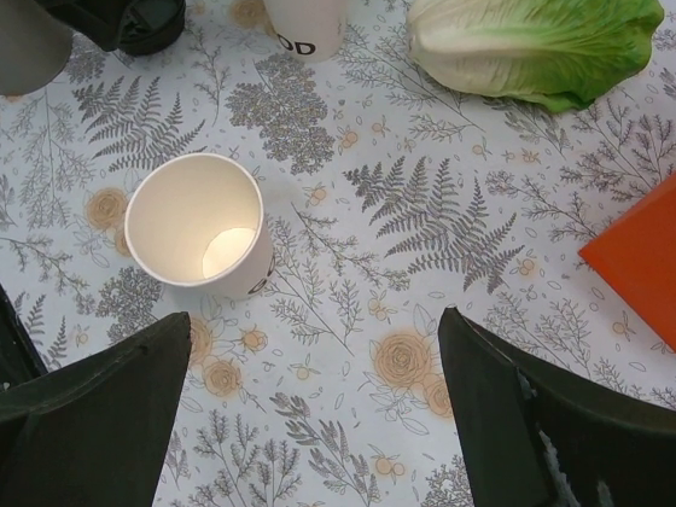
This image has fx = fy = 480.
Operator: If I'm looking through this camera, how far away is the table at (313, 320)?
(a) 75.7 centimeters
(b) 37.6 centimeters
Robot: b
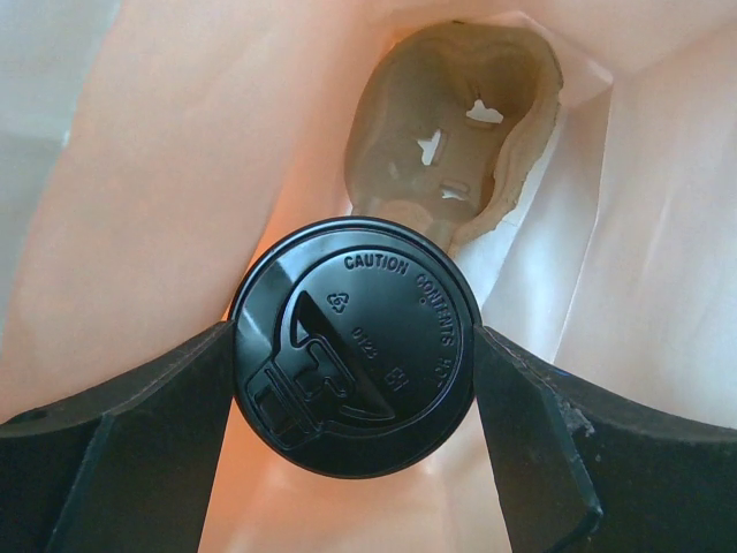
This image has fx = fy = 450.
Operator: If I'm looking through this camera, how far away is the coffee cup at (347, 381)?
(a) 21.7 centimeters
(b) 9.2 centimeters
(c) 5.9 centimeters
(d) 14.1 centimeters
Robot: d
